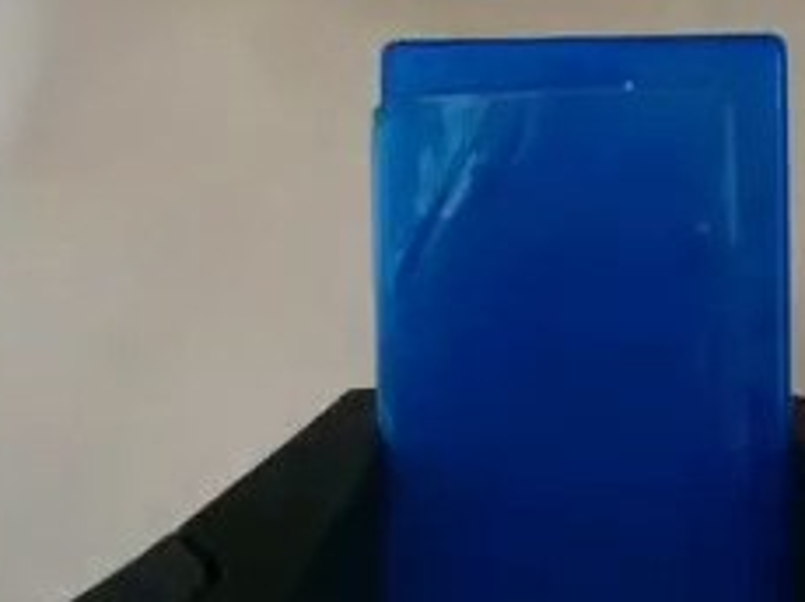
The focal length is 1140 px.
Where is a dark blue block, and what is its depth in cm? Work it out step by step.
Position in the image: (579, 152)
Opposite edges: (381, 409), (784, 403)
Span in pixels = sqrt((784 - 381)^2 + (409 - 403)^2) = 403 px
Real span: about 3.4 cm
Depth = focal length * real span / span in pixels = 1140 * 3.4 / 403 = 9.6 cm
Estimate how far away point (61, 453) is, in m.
0.22
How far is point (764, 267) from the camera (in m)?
0.09
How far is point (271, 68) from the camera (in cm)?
25.7
